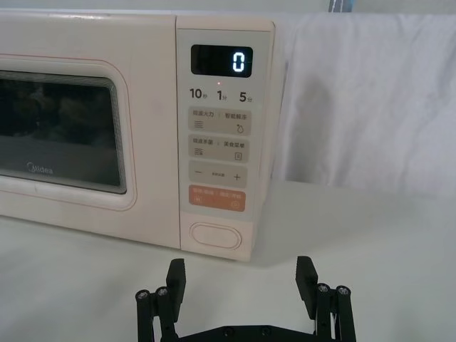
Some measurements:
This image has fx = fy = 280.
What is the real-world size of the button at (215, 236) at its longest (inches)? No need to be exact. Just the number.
2

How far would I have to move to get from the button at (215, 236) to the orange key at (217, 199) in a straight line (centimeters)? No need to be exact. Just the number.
5

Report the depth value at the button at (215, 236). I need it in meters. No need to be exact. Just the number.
0.30

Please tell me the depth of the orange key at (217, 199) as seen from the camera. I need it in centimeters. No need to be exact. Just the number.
28

